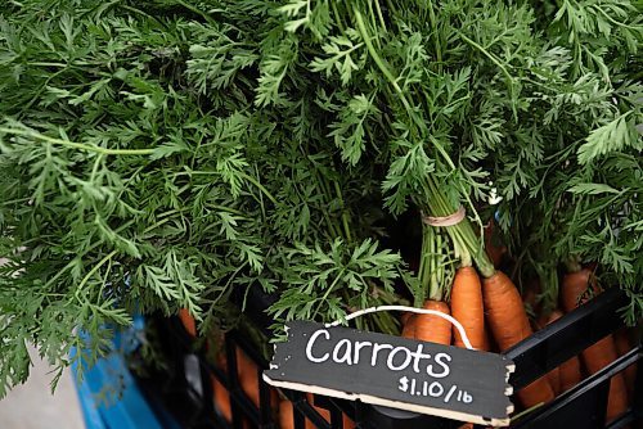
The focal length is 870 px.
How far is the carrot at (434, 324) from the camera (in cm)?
76.8
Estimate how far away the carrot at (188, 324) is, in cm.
98.2
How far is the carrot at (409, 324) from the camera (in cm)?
79.8
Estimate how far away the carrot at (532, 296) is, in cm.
92.7
